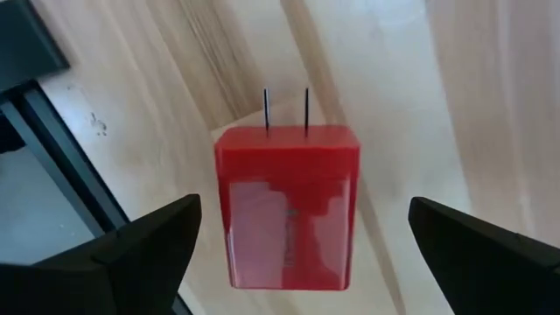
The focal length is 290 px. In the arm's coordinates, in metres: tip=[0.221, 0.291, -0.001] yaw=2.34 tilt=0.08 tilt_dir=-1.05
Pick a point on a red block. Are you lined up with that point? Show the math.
Red block: pixel (288, 207)
Going straight down, the gripper lands at: (307, 206)
Error right in the picture ~ -0.007 m
Error up in the picture ~ 0.011 m
Picture right, in the arm's axes = (cos(yaw), sin(yaw)) = (cos(2.34), sin(2.34)) = (-0.696, 0.718)
Picture up, in the arm's axes = (-sin(yaw), cos(yaw)) = (-0.718, -0.696)
Move = error right * picture right + error up * picture up = -0.007 * (-0.696, 0.718) + 0.011 * (-0.718, -0.696) = (-0.003, -0.013) m
New position = tip + move = (0.221, 0.291) + (-0.003, -0.013) = (0.218, 0.278) m
Distance to move = sqrt((-0.003)**2 + (-0.013)**2) = 0.013 m
Lined up (within 0.02 m)? 0.013 < 0.02, so yes
